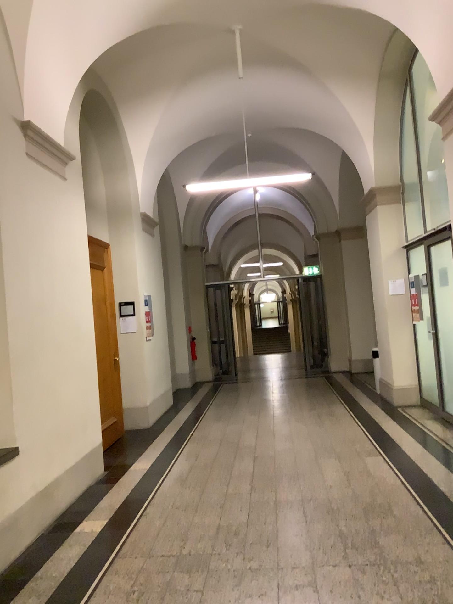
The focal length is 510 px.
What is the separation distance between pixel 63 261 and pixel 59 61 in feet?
5.59

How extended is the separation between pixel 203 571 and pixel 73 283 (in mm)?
2667

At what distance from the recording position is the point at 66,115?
14.8 ft

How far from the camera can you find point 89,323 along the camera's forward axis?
4.90 meters

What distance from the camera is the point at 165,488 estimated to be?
4.27 metres

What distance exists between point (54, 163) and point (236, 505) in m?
3.17

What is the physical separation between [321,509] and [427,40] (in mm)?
3780

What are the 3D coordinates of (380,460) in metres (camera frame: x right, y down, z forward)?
(1.40, 1.49, 4.59)

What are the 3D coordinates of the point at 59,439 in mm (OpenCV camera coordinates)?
(-1317, 1135, 3998)

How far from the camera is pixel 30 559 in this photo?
319cm

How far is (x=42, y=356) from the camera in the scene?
12.5 ft

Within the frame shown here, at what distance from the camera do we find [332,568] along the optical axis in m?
2.78

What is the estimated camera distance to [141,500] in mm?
4051

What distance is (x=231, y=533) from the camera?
3.33 meters

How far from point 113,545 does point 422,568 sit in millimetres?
1890

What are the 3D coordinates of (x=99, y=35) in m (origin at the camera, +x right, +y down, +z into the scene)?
(-1.19, -2.44, 4.75)

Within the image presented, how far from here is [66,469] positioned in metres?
4.10
